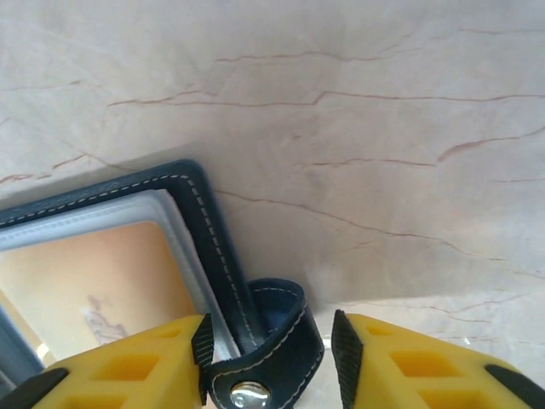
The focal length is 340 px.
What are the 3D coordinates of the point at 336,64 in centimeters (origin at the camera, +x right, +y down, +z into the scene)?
(1.6, -3.2, 7.6)

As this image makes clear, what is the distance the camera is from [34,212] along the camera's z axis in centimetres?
8.9

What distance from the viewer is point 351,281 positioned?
0.100 meters

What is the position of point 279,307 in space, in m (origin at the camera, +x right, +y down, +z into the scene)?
(0.003, 0.029, 0.097)

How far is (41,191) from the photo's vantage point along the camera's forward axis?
90 mm

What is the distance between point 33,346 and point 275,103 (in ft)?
0.349

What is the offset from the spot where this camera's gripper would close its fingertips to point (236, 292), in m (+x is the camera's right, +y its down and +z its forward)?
(-0.011, -0.011, 0.001)

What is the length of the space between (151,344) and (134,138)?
1.93 inches

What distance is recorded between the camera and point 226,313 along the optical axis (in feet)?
0.317

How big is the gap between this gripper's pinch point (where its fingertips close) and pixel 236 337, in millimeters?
14

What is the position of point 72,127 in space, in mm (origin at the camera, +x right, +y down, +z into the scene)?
(-49, -20, 83)

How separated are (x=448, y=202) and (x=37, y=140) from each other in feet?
0.354

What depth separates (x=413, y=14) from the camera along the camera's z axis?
72 millimetres

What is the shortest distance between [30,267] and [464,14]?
0.127m

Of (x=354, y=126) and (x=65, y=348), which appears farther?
(x=65, y=348)

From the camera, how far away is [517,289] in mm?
100

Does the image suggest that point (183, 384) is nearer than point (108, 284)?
Yes

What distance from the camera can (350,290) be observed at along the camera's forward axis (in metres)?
0.101

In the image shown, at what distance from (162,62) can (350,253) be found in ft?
0.228

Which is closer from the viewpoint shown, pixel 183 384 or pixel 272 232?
pixel 183 384

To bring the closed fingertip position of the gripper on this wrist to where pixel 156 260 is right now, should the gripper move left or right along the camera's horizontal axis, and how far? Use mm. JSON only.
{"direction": "left", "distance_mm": 32}

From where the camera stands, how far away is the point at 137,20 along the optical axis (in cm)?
7.3

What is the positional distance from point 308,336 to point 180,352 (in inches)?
1.44

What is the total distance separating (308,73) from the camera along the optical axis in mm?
77
